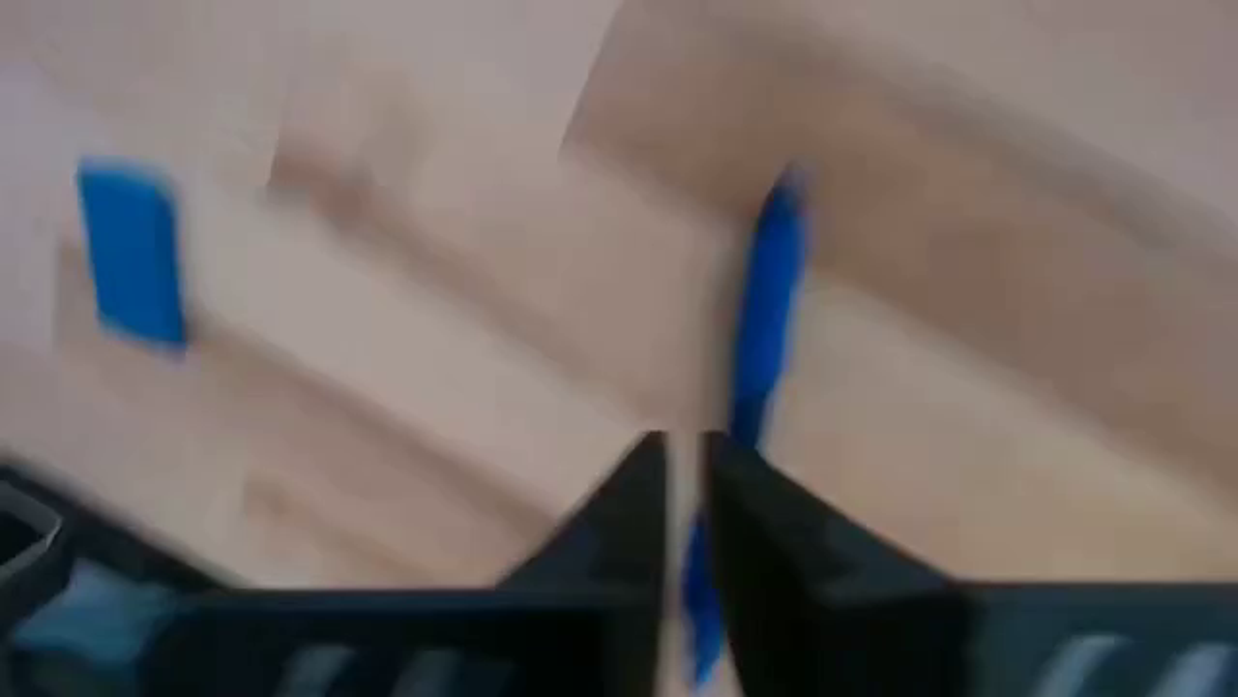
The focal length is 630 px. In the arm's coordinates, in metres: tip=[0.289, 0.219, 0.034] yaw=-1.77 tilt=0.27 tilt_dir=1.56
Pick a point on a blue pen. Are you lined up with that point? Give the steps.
Blue pen: pixel (772, 291)
Where the gripper would land: (721, 364)
Gap right in the image ≈ 0.010 m
Gap up in the image ≈ 0.019 m
Image right, in the arm's axes = (cos(yaw), sin(yaw)) = (cos(-1.77), sin(-1.77)) = (-0.198, -0.980)
Image up, in the arm's axes = (-sin(yaw), cos(yaw)) = (0.980, -0.198)
Move = gap right · image right + gap up · image up = 0.010 · (-0.198, -0.980) + 0.019 · (0.980, -0.198) = (0.017, -0.014) m
Target = tip + move = (0.289, 0.219) + (0.017, -0.014) = (0.306, 0.205) m
Length of the move = √(0.017² + (-0.014)²) = 0.022 m
Lined up (within 0.02 m)? 0.022 ≥ 0.02, so no
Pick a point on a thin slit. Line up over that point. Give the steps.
Thin slit: pixel (681, 455)
Where the gripper would land: (721, 364)
Gap right in the image ≈ -0.008 m
Gap up in the image ≈ -0.025 m
Image right, in the arm's axes = (cos(yaw), sin(yaw)) = (cos(-1.77), sin(-1.77)) = (-0.198, -0.980)
Image up, in the arm's axes = (-sin(yaw), cos(yaw)) = (0.980, -0.198)
Move = gap right · image right + gap up · image up = -0.008 · (-0.198, -0.980) + (-0.025) · (0.980, -0.198) = (-0.023, 0.013) m
Target = tip + move = (0.289, 0.219) + (-0.023, 0.013) = (0.266, 0.232) m
Length of the move = √((-0.023)² + 0.013²) = 0.026 m
Lined up before moving (within 0.02 m)? 0.026 ≥ 0.02, so no
